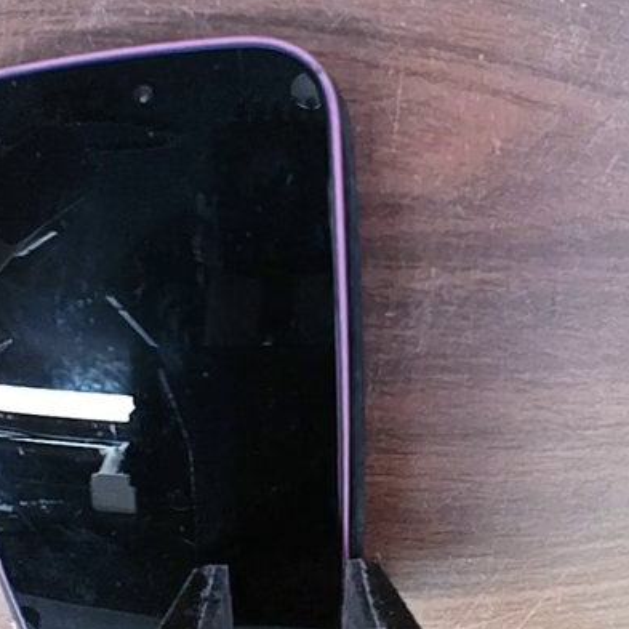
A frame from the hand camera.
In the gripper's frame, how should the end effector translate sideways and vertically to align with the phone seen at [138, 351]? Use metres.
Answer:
Left: 0.024 metres, then up: 0.045 metres
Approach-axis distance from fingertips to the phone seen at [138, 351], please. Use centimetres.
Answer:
1.1 centimetres
